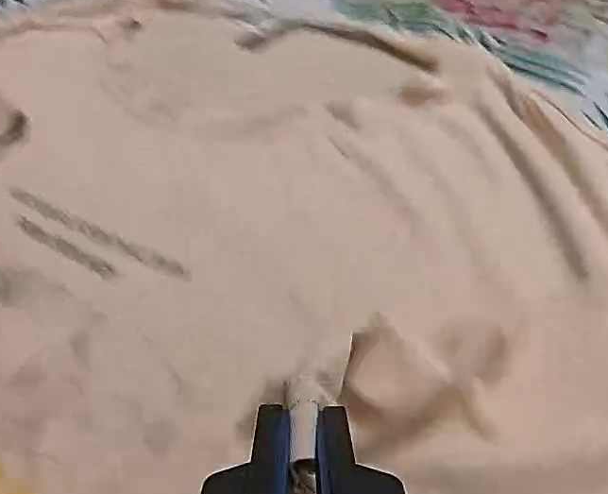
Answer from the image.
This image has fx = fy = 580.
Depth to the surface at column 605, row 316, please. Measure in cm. approx. 18.5 cm
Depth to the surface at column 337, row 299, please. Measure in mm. approx. 199 mm
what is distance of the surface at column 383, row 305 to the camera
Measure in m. approx. 0.195 m
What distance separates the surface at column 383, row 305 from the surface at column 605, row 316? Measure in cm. approx. 7.9 cm
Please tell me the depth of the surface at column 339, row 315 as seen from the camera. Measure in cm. approx. 19.4 cm
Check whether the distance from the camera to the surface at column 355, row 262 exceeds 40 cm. no
